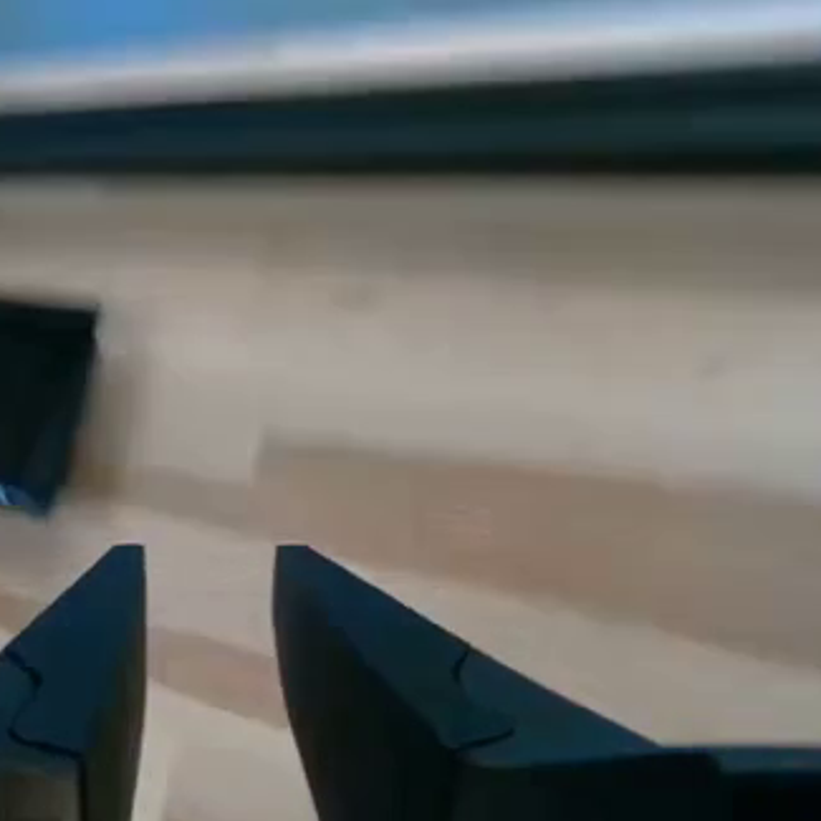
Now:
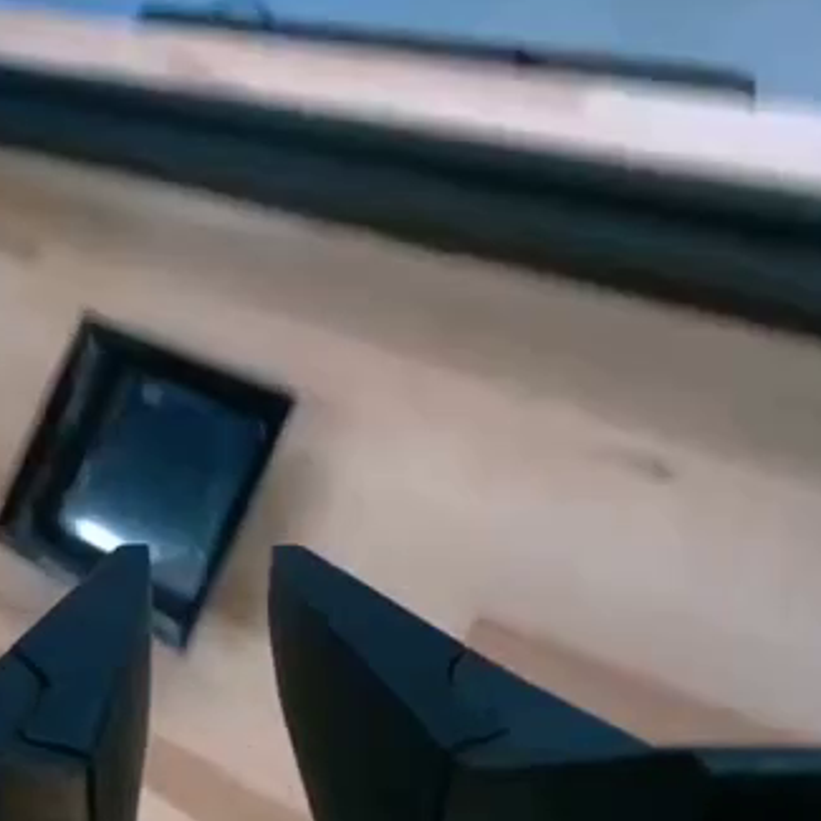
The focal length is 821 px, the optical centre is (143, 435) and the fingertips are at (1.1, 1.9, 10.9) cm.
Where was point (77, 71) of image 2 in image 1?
out of view
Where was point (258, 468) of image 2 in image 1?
[87, 370]
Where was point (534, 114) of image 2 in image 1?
[251, 69]
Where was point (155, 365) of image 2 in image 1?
[1, 314]
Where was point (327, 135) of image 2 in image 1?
[106, 116]
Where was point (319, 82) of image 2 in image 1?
[97, 81]
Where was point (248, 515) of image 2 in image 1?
[86, 407]
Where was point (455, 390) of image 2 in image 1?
[226, 279]
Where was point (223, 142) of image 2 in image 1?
[33, 139]
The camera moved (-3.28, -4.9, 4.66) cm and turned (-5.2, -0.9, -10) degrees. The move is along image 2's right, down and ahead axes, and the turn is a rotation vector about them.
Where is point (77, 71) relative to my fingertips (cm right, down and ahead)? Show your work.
Same point in image 1: out of view, so can't triangulate
Depth ≈ 22.3 cm
Right of the camera = (x - centre x) · depth / focal length = (77 - 143) · 22.3 / 821 = -1.8 cm
Down from the camera = (y - centre y) · depth / focal length = (71 - 435) · 22.3 / 821 = -9.9 cm
From the fingertips = (right, down, depth) - fingertips = (-1.8, -9.9, 22.3) - (1.1, 1.9, 10.9) = (-2.9, -11.8, 11.4) cm
Between the fingers? no
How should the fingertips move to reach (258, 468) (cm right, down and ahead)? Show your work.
Same point in image 1: (87, 370)
Lens distortion: small
Corrected for the turn = (87, 370) rotated by (5.2, 0.9, 10) degrees = (118, 287)
Parallax in y = 287 - 468 = -181 px
Pixels from centre = 287 - 435 = -148 px
Depth = (focal length · move down - pixels from centre · move ahead) / parallax = (821 · (-4.9) - (-148) · 4.66) / (-181) = (-4022.9 - (-689.68)) / (-181) = -3333.22 / (-181) = 18.4 cm
Right of the camera = (x - centre x) · depth / focal length = (258 - 143) · 18.4 / 821 = 2.6 cm
Down from the camera = (y - centre y) · depth / focal length = (468 - 435) · 18.4 / 821 = 0.7 cm
From the fingertips = (right, down, depth) - fingertips = (2.6, 0.7, 18.4) - (1.1, 1.9, 10.9) = (1.5, -1.2, 7.5) cm
Between the fingers? no
